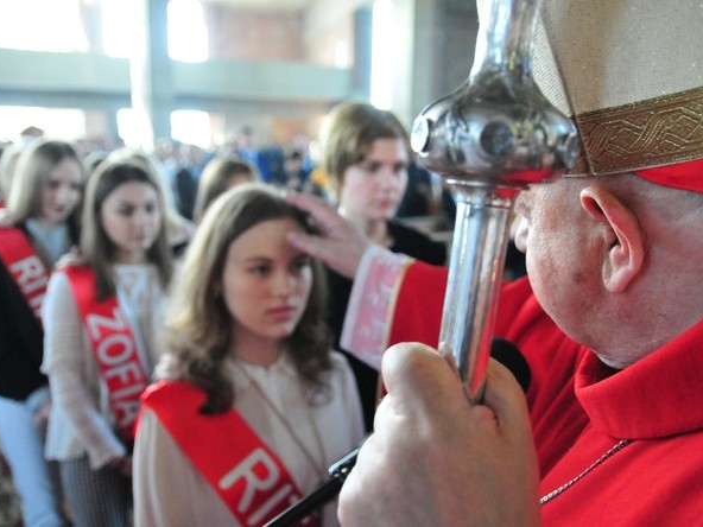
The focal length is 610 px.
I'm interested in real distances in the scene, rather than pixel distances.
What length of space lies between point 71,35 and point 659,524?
49.5 feet

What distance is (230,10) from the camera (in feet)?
53.2

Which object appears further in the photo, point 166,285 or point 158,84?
point 158,84

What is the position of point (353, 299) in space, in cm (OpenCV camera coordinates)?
(0, 8, 139)

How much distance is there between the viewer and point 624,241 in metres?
0.51

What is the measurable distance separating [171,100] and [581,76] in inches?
442

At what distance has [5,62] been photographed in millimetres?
9984

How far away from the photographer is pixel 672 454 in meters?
0.52

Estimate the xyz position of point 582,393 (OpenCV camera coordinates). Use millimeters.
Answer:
(231, 130, 601)

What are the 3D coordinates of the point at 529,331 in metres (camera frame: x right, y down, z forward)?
(0.27, 0.10, 0.93)

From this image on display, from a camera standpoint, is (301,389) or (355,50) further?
(355,50)

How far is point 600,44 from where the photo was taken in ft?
1.64

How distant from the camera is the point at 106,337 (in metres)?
1.99

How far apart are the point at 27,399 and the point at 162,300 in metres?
0.64

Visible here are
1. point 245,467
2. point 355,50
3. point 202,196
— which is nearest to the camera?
point 245,467

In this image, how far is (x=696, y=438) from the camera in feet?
1.67

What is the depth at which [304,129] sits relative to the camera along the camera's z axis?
644 inches

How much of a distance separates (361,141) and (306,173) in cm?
812

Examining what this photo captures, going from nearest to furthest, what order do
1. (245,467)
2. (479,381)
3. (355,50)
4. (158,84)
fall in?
1. (479,381)
2. (245,467)
3. (158,84)
4. (355,50)

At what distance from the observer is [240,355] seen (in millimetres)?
1488

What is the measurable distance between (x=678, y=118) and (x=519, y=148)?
206 millimetres

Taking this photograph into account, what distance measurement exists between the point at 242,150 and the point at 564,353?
9261 mm

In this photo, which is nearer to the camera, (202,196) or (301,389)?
(301,389)
